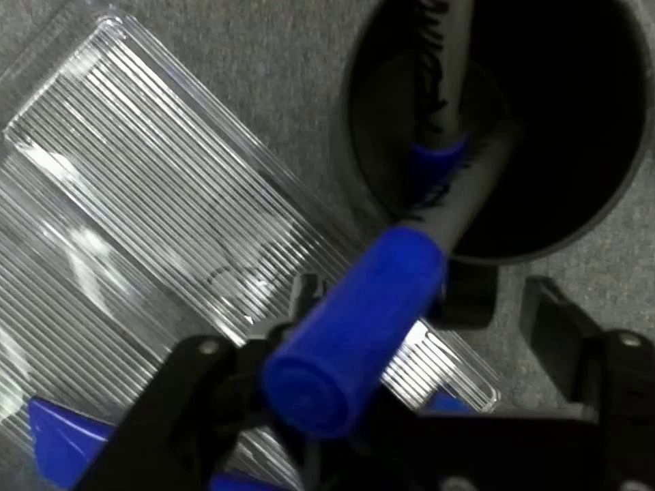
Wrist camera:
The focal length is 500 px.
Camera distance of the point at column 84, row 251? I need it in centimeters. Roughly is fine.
22
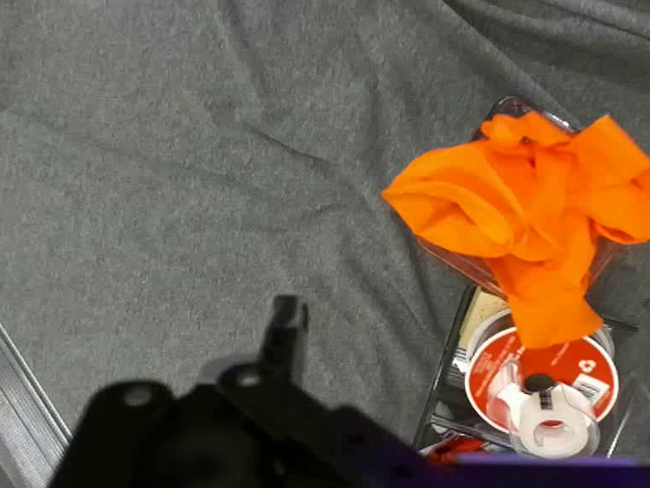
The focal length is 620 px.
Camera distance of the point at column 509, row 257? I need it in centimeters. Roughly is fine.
35
